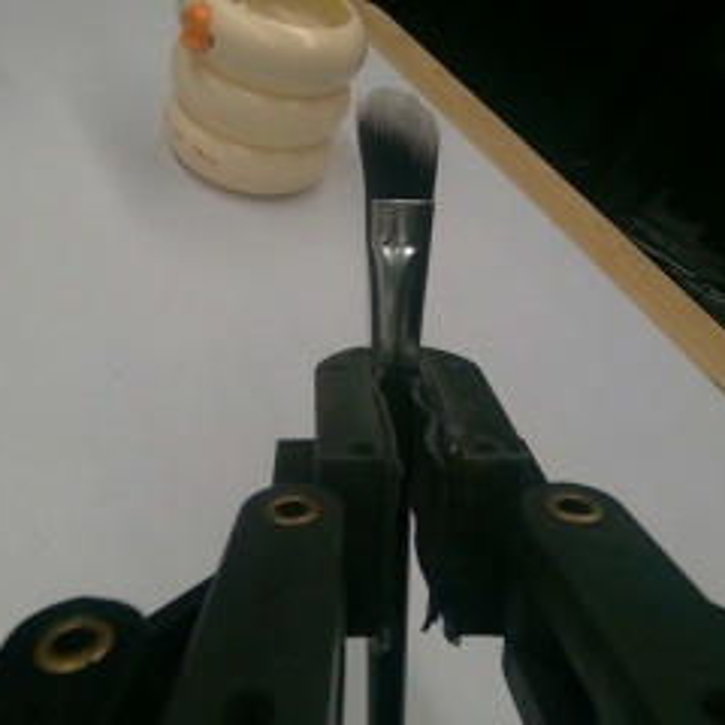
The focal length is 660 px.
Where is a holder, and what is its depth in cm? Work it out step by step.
Pixel: (264, 95)
Endpoints: (170, 98), (348, 98)
Size in pixels = 348 - 170 = 178 px
Actual size ≈ 9.8 cm
Distance from the camera = focal length · actual size / size in pixels = 660 · 9.8 / 178 = 36.3 cm
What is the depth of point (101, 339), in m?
0.29
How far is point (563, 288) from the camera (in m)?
0.42
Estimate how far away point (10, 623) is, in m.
0.21
